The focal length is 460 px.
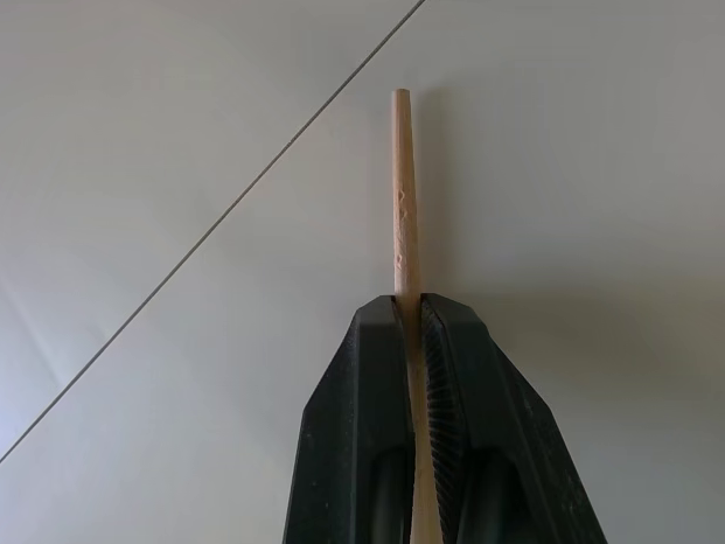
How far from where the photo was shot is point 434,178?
10.5 cm

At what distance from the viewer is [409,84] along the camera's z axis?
11.0cm

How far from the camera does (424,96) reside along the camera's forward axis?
4.26 inches

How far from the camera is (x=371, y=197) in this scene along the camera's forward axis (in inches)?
4.25

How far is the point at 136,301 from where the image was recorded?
0.13 m

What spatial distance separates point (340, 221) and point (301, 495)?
2.58 inches

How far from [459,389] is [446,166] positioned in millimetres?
57

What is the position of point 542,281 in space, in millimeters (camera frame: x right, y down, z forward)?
(37, 2, 94)

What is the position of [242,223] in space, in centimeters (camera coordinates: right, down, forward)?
(-3.1, -1.2, 11.9)

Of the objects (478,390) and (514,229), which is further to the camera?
(514,229)

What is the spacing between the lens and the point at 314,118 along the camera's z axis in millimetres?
114

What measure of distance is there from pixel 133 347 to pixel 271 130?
0.07 m

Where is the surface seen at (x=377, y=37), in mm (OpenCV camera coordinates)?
(4, -56, 110)

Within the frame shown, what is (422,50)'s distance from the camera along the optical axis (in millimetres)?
109

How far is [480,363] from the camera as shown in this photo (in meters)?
0.07

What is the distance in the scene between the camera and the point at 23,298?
14.7 cm

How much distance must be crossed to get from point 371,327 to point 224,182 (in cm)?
6.7

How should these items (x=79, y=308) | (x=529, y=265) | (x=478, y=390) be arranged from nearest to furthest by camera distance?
(x=478, y=390), (x=529, y=265), (x=79, y=308)

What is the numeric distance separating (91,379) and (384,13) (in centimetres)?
12.9

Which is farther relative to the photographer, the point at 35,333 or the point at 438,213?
the point at 35,333

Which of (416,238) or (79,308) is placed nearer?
(416,238)

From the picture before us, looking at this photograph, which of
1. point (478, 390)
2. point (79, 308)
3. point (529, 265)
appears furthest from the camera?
point (79, 308)

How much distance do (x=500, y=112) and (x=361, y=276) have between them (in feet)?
0.16
